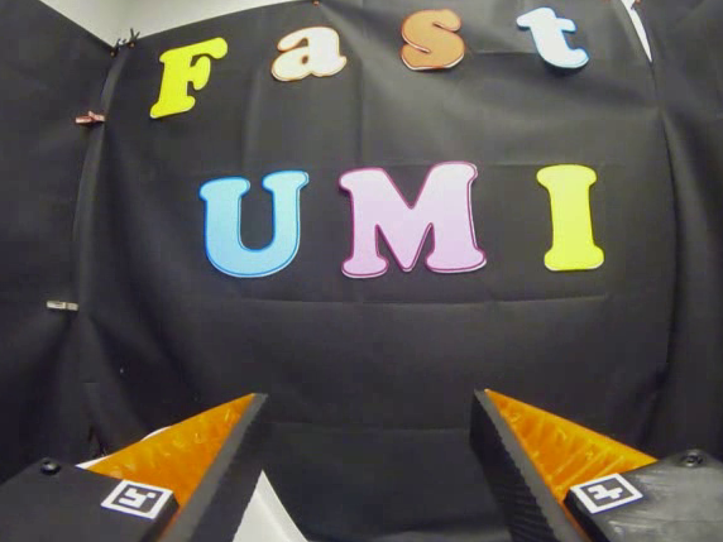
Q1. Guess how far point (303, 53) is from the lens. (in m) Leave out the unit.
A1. 1.29

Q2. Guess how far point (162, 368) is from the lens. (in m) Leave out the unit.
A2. 1.18

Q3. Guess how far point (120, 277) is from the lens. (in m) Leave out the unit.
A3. 1.24

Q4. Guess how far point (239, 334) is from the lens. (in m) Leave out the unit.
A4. 1.11

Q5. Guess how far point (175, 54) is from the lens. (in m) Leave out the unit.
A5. 1.45

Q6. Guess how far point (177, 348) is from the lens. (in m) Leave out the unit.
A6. 1.16

